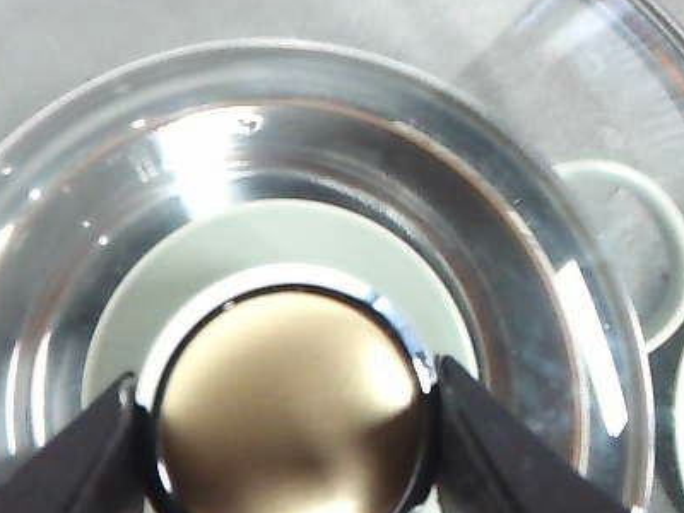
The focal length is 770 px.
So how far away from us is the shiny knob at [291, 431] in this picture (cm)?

11.3

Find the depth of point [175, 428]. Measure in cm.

11.1

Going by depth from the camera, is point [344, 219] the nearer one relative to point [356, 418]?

no

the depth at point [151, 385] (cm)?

11.3

